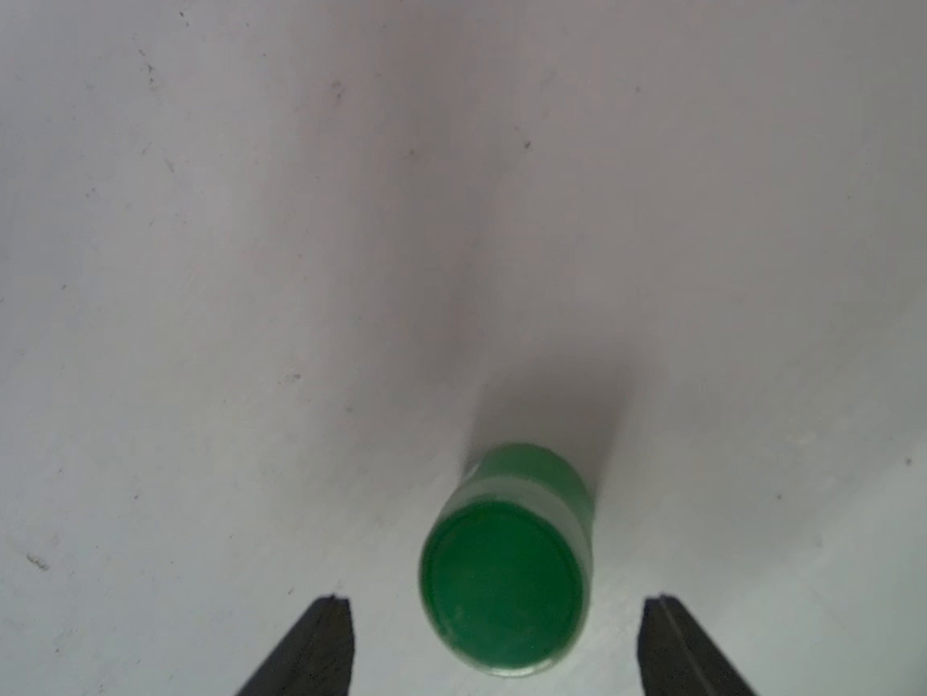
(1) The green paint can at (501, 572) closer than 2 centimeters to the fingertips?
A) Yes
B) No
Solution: A) Yes
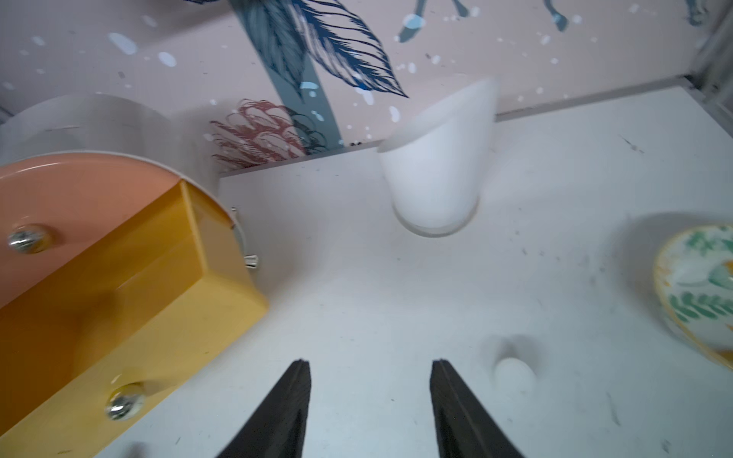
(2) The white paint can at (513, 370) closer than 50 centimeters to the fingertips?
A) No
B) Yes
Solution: B) Yes
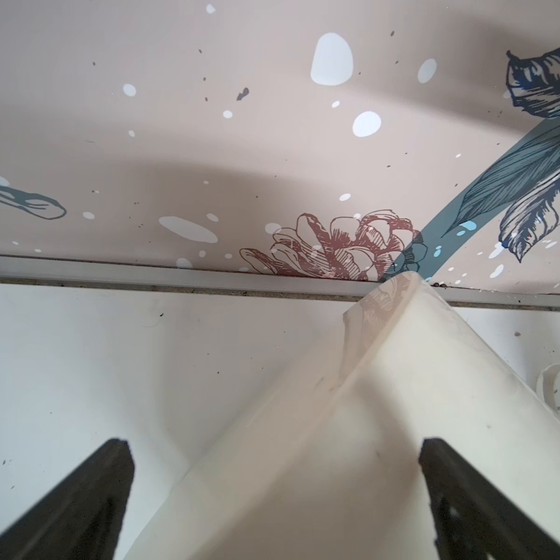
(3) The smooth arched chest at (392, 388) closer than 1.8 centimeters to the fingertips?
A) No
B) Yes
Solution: A) No
